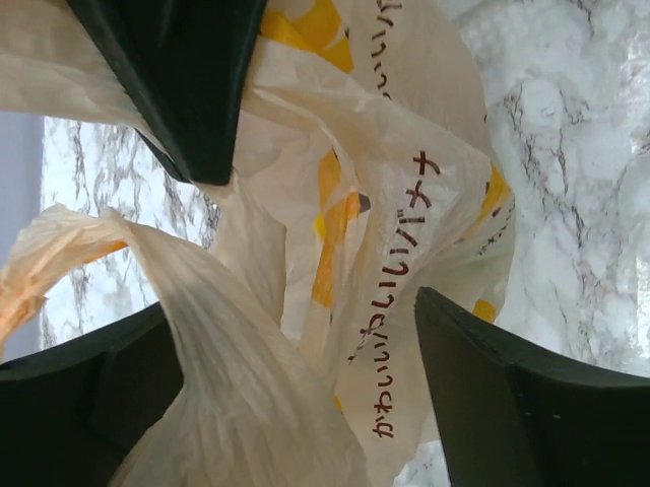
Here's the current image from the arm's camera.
What depth does the camera see the spot at pixel (156, 137) at? About 104 mm
Along the viewing direction, how far away is the spot at pixel (119, 167)? About 482 mm
Guess how far the spot at pixel (330, 85) is from the lens. About 120 mm
What's the straight distance from the spot at pixel (119, 167) over to the spot at pixel (179, 229)? About 125 mm
How far is the spot at pixel (601, 92) from me, looking through this camera? About 278 mm
Check whether the distance from the camera to the spot at pixel (137, 125) is below 200 mm. Write 1 for yes and 0 for no. 1
What's the distance to the spot at pixel (179, 229) from the camera position? About 442 mm
